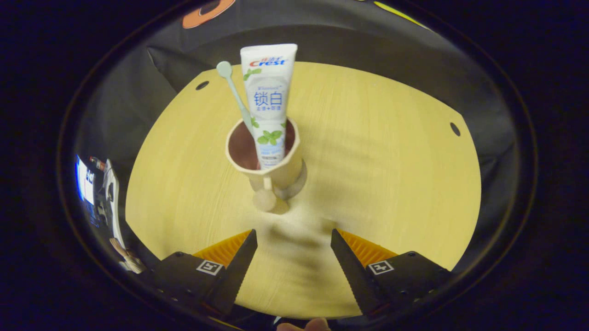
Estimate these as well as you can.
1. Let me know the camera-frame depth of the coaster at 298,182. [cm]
Close to 23.1 cm.
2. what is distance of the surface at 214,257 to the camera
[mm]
The depth is 89 mm.
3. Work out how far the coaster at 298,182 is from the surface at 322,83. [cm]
It's about 28.0 cm.
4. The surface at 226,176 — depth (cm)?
Somewhere near 24.9 cm.
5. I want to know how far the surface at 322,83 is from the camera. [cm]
Looks like 29.1 cm.
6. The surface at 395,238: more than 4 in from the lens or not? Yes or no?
Yes.
